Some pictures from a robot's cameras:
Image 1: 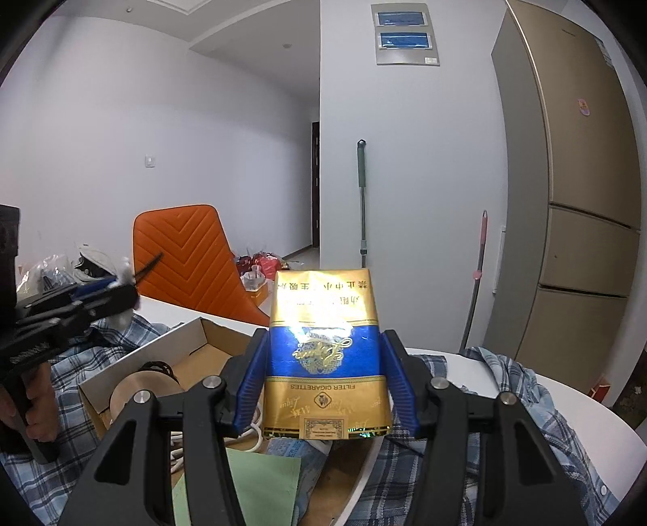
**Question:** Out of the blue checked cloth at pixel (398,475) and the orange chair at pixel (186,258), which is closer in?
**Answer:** blue checked cloth

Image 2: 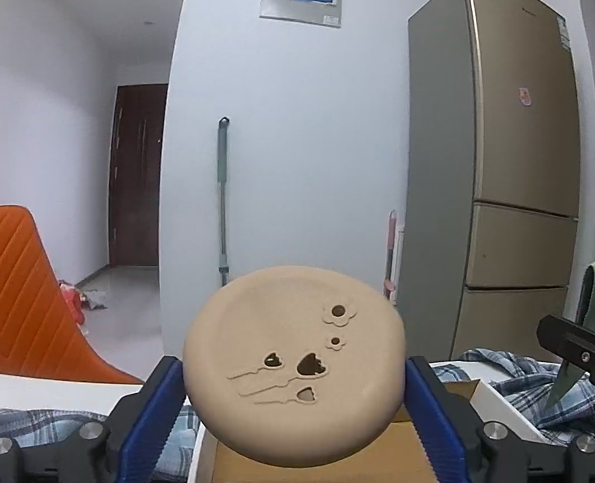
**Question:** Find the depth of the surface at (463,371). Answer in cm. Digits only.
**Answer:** 36.9

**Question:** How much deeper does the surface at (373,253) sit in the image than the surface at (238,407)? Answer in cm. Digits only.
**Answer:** 127.1

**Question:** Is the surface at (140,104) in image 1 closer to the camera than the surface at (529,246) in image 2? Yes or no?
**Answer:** No.

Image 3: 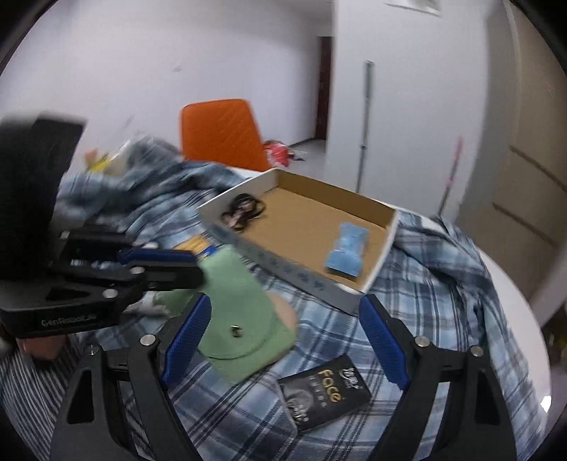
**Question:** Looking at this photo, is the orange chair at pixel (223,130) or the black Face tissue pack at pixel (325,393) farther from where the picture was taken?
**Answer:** orange chair

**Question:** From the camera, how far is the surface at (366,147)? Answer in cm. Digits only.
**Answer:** 119.4

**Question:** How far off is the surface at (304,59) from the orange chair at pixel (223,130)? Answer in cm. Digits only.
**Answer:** 309.8

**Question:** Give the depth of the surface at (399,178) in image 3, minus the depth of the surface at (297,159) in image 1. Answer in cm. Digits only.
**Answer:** -231.7

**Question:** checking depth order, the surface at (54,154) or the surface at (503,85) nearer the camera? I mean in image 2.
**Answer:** surface at (503,85)

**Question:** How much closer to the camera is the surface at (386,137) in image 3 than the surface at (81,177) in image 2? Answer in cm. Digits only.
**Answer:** 173.2

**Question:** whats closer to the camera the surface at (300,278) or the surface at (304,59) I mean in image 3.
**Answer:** surface at (300,278)

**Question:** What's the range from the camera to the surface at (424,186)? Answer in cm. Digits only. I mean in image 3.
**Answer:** 110.7

